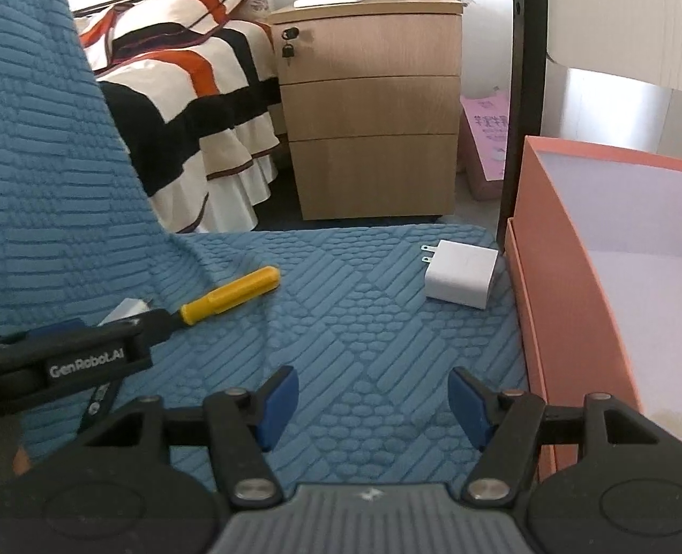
Query: Which one is deeper in the image, the blue textured cover located at <345, 292> or the orange box located at <570, 292>? Return JSON.
Result: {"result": "blue textured cover"}
Query: Which one is deeper in the image, the point at <525, 384> or the point at <164, 81>? Return JSON.
Result: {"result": "point at <164, 81>"}
Query: Which one is deeper in the image, the point at <414, 249> or the point at <387, 319>? Return JSON.
Result: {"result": "point at <414, 249>"}
Query: Based on this photo, what's the distance between the blue textured cover located at <345, 292> and the orange box located at <570, 292> (centimeters)? Return JSON.
Result: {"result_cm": 20}
Query: What's the length of the vector from the point at <525, 384> to the point at <69, 210> (centimeters)? Return JSON.
Result: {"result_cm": 42}
Query: The point at <54, 303> — depth (centimeters)? Return JSON.
Result: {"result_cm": 29}
